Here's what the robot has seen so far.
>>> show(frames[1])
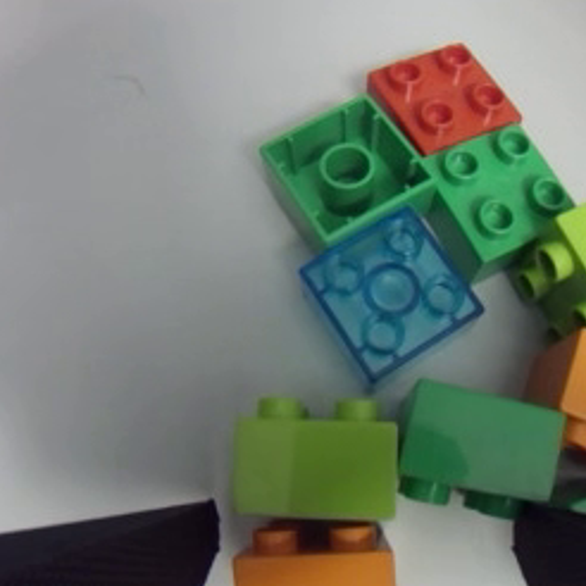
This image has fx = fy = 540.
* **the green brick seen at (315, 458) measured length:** 1.2 inches
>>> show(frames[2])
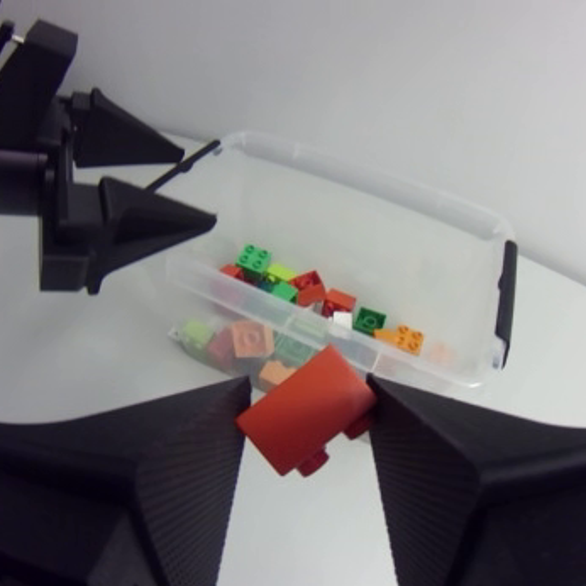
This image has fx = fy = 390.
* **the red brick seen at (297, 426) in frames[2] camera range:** 3.7 inches
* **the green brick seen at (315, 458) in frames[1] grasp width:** 0.7 inches
